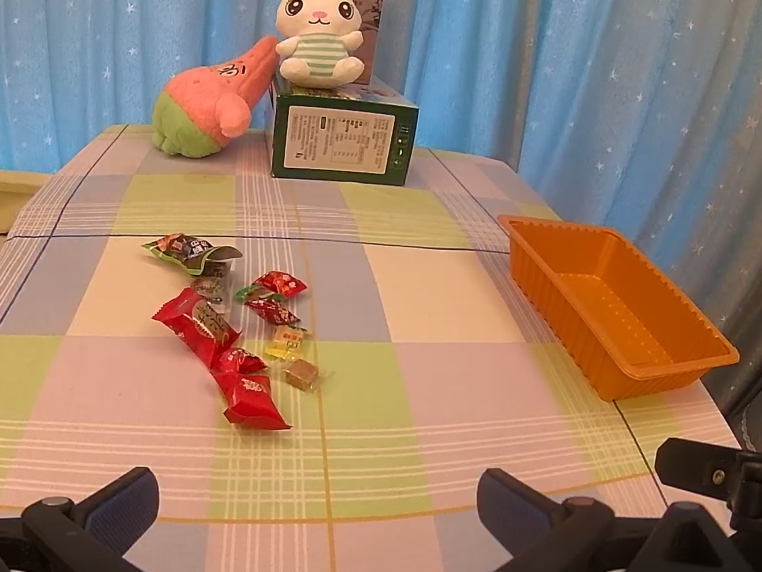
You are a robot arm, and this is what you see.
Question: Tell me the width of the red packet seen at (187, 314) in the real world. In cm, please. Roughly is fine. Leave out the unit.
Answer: 4

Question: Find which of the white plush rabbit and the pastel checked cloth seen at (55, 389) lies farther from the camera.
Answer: white plush rabbit

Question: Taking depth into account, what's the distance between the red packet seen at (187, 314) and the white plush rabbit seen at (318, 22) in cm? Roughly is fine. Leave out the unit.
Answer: 48

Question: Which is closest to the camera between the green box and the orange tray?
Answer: orange tray

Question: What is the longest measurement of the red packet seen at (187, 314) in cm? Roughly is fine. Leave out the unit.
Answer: 6

